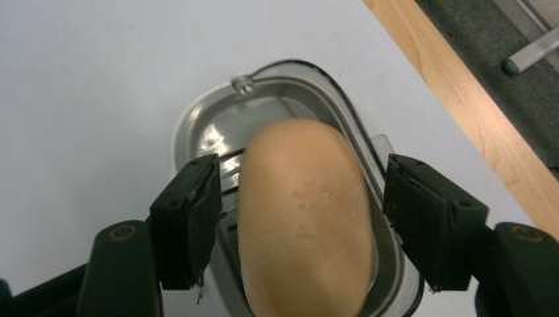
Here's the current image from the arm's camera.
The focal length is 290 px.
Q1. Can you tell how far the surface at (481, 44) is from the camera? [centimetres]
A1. The surface at (481, 44) lies at roughly 106.7 cm from the camera.

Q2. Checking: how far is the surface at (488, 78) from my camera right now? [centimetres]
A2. The z-distance from the camera to the surface at (488, 78) is 103.7 cm.

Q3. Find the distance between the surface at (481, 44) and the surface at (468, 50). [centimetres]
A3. The estimated distance from the surface at (468, 50) to the surface at (481, 44) is 7.1 cm.

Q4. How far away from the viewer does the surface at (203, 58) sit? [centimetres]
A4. The depth of the surface at (203, 58) is 18.7 cm.

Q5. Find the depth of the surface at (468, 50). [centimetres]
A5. The camera is separated from the surface at (468, 50) by 105.1 cm.

